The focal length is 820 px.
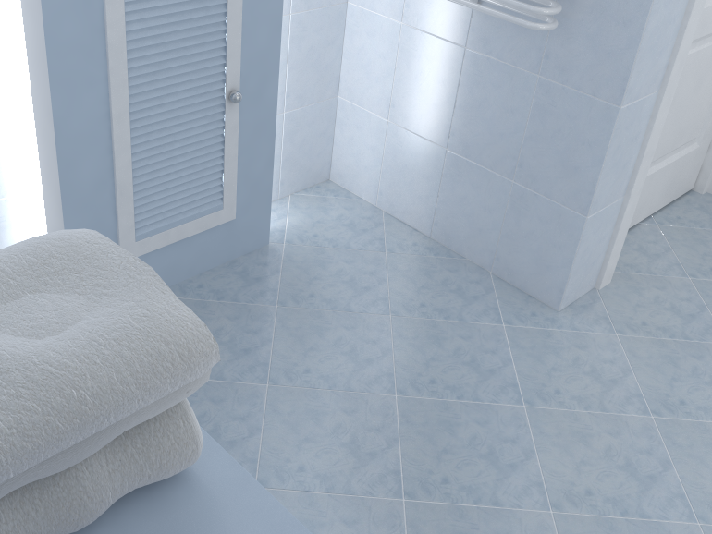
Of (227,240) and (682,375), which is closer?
(682,375)

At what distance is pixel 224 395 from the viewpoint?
2061 millimetres

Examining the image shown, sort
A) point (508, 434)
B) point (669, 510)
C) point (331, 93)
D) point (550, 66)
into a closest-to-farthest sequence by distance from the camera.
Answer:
1. point (669, 510)
2. point (508, 434)
3. point (550, 66)
4. point (331, 93)

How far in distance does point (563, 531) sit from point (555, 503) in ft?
0.25

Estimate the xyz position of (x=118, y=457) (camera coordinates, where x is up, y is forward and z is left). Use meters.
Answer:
(-0.15, 0.62, 0.18)

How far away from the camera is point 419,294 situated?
8.24 ft

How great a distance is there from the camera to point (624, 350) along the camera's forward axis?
2.40 metres

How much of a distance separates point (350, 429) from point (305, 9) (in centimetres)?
133

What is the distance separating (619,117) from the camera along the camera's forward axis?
2.16 m

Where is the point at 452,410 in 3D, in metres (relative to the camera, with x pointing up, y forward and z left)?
(-0.36, 2.11, -0.24)

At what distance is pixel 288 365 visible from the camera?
218 cm

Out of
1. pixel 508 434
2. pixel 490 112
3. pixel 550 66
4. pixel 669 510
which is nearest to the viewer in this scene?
pixel 669 510

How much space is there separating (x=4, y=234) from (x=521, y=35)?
1.50m

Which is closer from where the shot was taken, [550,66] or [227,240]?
[550,66]

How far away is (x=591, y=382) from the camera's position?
226 cm

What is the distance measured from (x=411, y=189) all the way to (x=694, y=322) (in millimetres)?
967

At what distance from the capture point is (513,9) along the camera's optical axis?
2.20 metres

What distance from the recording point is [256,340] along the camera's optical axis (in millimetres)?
2251

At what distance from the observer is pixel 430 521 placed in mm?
1821

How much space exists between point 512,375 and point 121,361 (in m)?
1.79

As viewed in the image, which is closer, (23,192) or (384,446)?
(384,446)

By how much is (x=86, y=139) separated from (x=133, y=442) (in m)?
1.47

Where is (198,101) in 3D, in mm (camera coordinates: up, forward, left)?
(440, 2143, 418)
